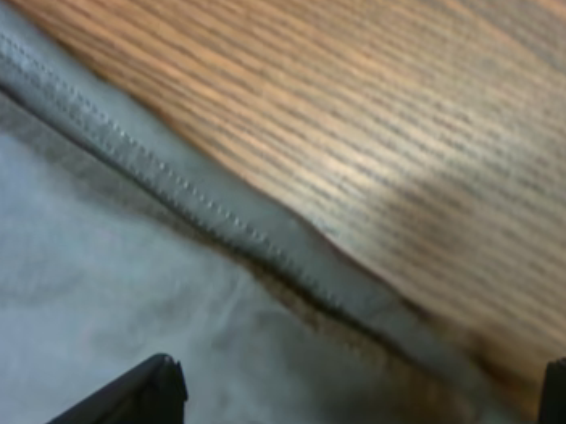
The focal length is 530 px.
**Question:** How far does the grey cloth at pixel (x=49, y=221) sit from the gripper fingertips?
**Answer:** 11.5 cm

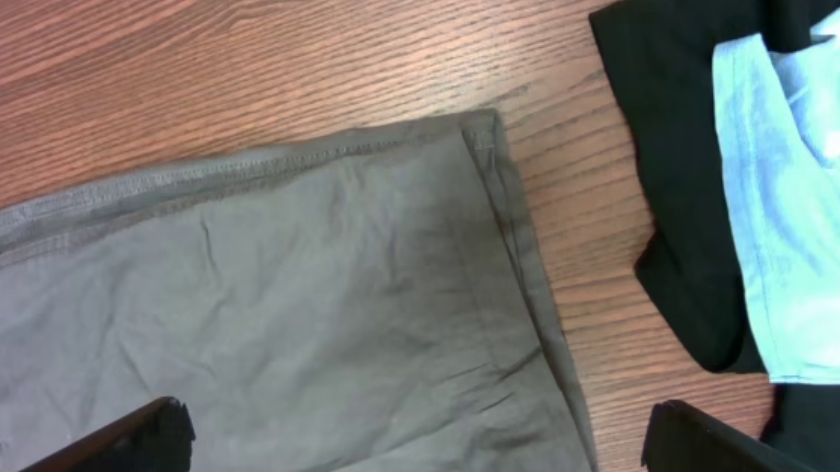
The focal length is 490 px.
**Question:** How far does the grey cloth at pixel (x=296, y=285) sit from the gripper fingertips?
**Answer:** 23.9 cm

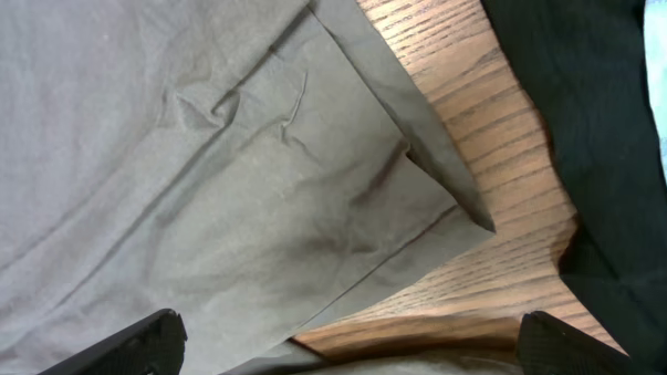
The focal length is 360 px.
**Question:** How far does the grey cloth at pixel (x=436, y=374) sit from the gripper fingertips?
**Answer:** 14.7 cm

